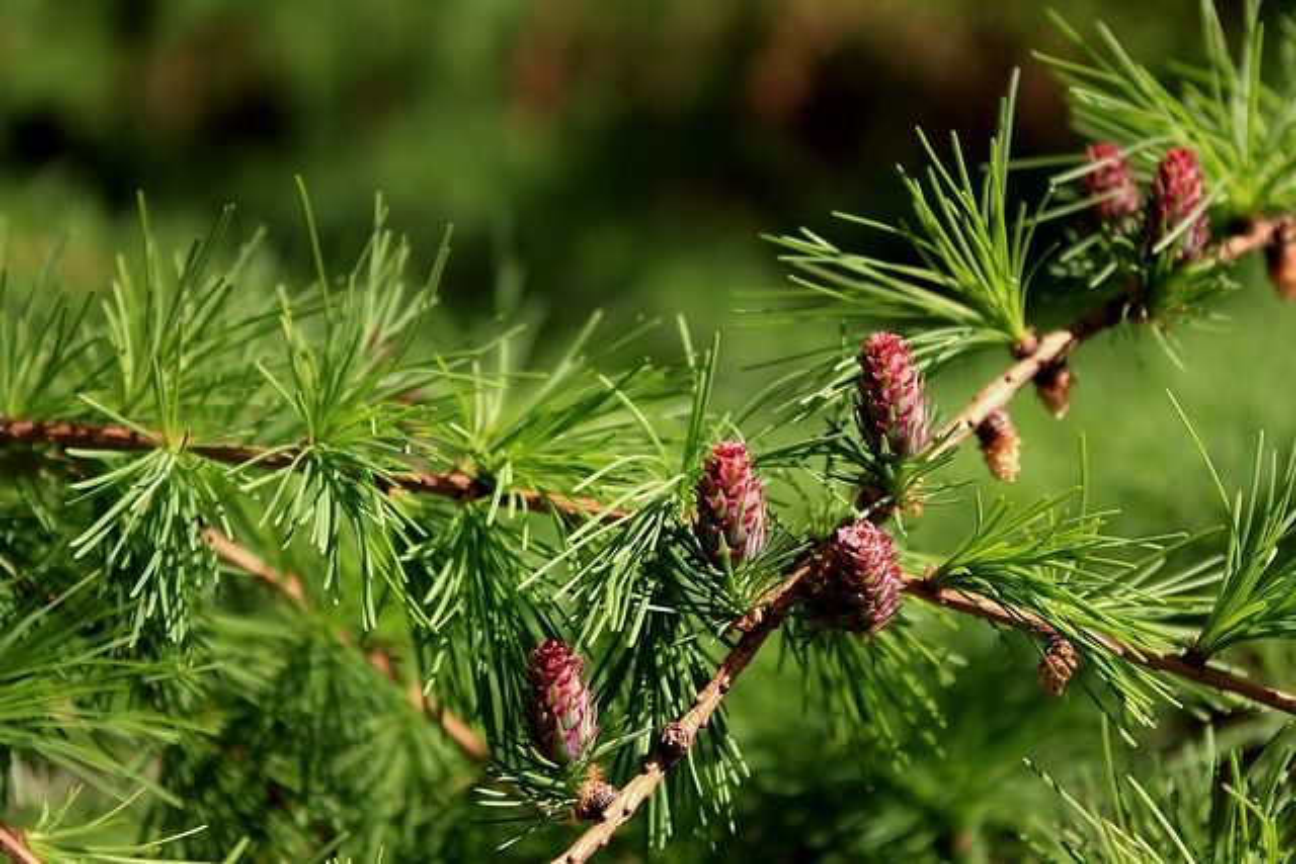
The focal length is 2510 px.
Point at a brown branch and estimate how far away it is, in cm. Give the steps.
Location: (373, 656)
Edge pixels: (203, 529), (489, 755)
Span in the image = √((489 − 203)² + (755 − 529)²) = 365 px
True span ≈ 6.9 cm
Depth = focal length × true span / span in the image = 2510 × 6.9 / 365 = 47.4 cm
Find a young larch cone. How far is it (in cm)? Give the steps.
Location: (892, 397)
Edge pixels: (881, 334), (900, 458)
Span in the image = √((900 − 881)² + (458 − 334)²) = 125 px
True span ≈ 1.9 cm
Depth = focal length × true span / span in the image = 2510 × 1.9 / 125 = 38.2 cm
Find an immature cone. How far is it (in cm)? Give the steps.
Location: (559, 703)
Edge pixels: (549, 640), (570, 761)
Span in the image = √((570 − 549)² + (761 − 640)²) = 123 px
True span ≈ 1.8 cm
Depth = focal length × true span / span in the image = 2510 × 1.8 / 123 = 36.7 cm
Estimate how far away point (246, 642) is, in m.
0.47
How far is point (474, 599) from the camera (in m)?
0.41
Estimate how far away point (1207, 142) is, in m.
0.45
